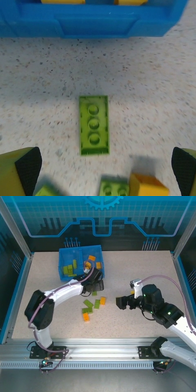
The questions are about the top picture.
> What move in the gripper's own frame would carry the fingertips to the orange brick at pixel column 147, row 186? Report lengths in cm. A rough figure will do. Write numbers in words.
right four centimetres, then down eight centimetres, then forward three centimetres
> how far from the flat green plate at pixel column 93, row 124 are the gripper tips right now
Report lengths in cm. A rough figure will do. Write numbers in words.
eight centimetres
